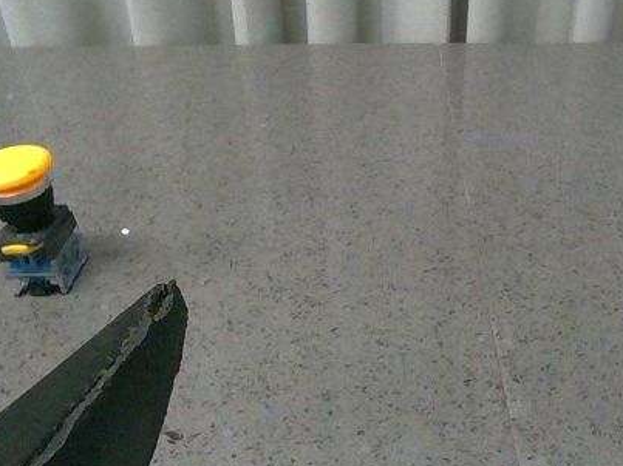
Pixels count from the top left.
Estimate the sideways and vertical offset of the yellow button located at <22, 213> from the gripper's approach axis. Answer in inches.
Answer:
7.4 in left, 4.5 in down
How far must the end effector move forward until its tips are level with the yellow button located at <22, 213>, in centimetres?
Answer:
about 18.5 cm
